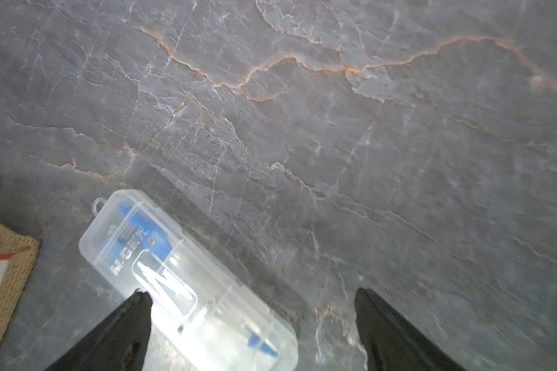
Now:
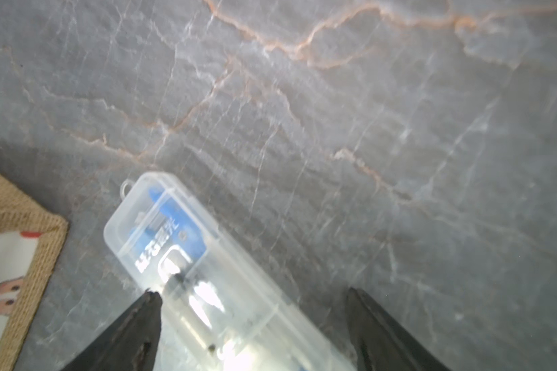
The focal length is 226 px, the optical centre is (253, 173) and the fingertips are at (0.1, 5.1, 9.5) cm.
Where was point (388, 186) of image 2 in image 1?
[309, 187]
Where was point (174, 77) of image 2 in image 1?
[138, 107]
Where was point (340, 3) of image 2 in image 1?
[268, 53]
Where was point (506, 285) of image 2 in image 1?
[388, 251]
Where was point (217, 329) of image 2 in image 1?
[184, 312]
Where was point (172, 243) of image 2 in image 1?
[142, 247]
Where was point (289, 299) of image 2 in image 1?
[242, 282]
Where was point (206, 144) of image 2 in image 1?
[169, 163]
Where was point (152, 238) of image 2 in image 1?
[124, 245]
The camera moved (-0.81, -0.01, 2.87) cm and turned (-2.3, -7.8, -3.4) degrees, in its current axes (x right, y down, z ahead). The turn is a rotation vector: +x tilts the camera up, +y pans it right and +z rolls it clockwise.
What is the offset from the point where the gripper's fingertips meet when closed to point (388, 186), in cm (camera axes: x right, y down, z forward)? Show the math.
Same point in image 1: (309, 187)
Lens distortion: small
Without the rotation = (309, 187) rotated by (2.3, 7.8, 3.4) degrees = (342, 183)
Parallax in x = 342 - 388 = -46 px
Pixels from centre = 342 - 253 = 89 px
Depth = (focal length * move right - pixels from centre * move ahead) / parallax = (226 * (-0.81) - 89 * 2.87) / (-46) = (-183.06 - 255.43) / (-46) = -438.49 / (-46) = 9.5 cm
Right of the camera = (x - centre x) * depth / focal length = (388 - 253) * 9.5 / 226 = 5.7 cm
Down from the camera = (y - centre y) * depth / focal length = (186 - 173) * 9.5 / 226 = 0.5 cm
From the fingertips = (right, down, depth) - fingertips = (5.7, 0.5, 9.5) - (0.1, 5.1, 9.5) = (5.6, -4.6, 0.0) cm
Between the fingers? no
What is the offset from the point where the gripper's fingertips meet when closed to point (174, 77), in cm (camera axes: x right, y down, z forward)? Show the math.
Same point in image 1: (138, 107)
Lens distortion: small
Without the rotation = (138, 107) rotated by (2.3, 7.8, 3.4) degrees = (177, 95)
Parallax in y = 95 - 77 = 18 px
Pixels from centre = 95 - 173 = -78 px
Depth = (focal length * move down - pixels from centre * move ahead) / parallax = (226 * (-0.01) - (-78) * 2.87) / 18 = (-2.26 - (-223.86)) / 18 = 221.6 / 18 = 12.3 cm
Right of the camera: about -4.3 cm
Down from the camera: about -4.9 cm
From the fingertips = (right, down, depth) - fingertips = (-4.3, -4.9, 12.3) - (0.1, 5.1, 9.5) = (-4.4, -10.0, 2.8) cm
Between the fingers? no
